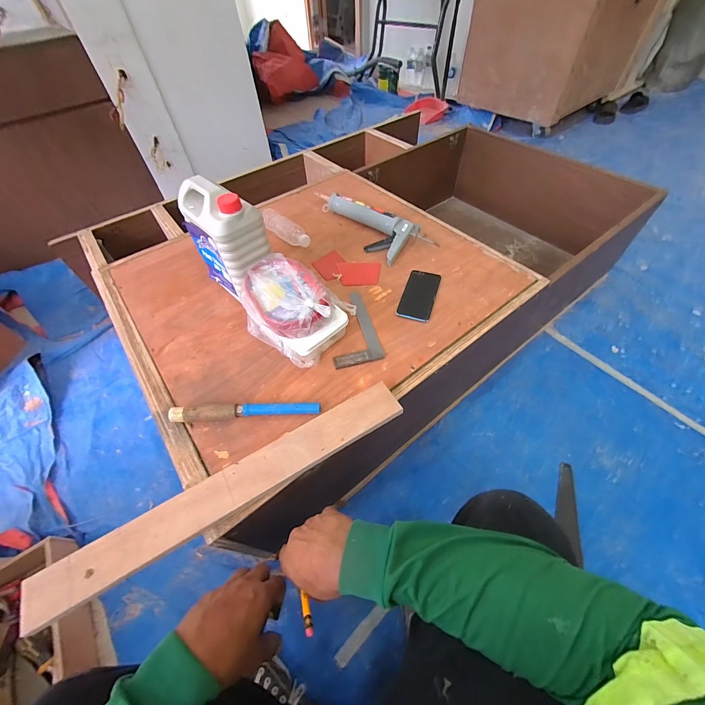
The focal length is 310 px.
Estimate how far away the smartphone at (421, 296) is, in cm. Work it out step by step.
Opposite edges: (425, 272), (411, 320)
Real size across the line of sight ≈ 11.6 cm
Size in the image = √((425 - 411)² + (320 - 272)²) = 50 px
Distance from the camera = focal length × real size / size in the image = 310 × 11.6 / 50 = 71.9 cm
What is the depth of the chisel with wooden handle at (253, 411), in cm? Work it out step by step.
Opposite edges: (167, 416), (320, 406)
Real size across the line of sight ≈ 27.3 cm
Size in the image = √((320 - 167)² + (416 - 406)²) = 153 px
Distance from the camera = focal length × real size / size in the image = 310 × 27.3 / 153 = 55.3 cm
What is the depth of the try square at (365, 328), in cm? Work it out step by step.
Opposite edges: (356, 292), (356, 365)
Real size across the line of sight ≈ 15.8 cm
Size in the image = 365 - 292 = 73 px
Distance from the camera = focal length × real size / size in the image = 310 × 15.8 / 73 = 67.1 cm
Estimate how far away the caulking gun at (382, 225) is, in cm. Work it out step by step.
Opposite edges: (317, 194), (437, 246)
Real size across the line of sight ≈ 36.4 cm
Size in the image = √((437 - 317)² + (246 - 194)²) = 131 px
Distance from the camera = focal length × real size / size in the image = 310 × 36.4 / 131 = 86.1 cm
